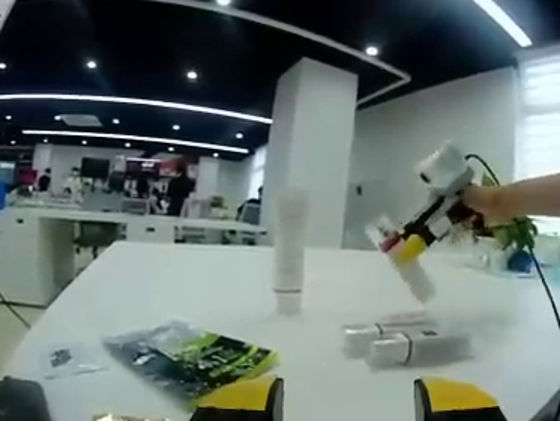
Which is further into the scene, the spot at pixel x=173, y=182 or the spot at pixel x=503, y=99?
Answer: Looks like the spot at pixel x=173, y=182.
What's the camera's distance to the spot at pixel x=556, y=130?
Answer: Roughly 1.71 metres from the viewpoint.
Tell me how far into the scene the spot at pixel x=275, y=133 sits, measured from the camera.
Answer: About 3.45 metres from the camera.
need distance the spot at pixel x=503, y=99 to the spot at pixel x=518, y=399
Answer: ~2.89 metres
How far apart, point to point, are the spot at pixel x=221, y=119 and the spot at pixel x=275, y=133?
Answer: About 2.22 metres apart.
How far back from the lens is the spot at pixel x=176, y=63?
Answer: It's about 3.65 metres away.
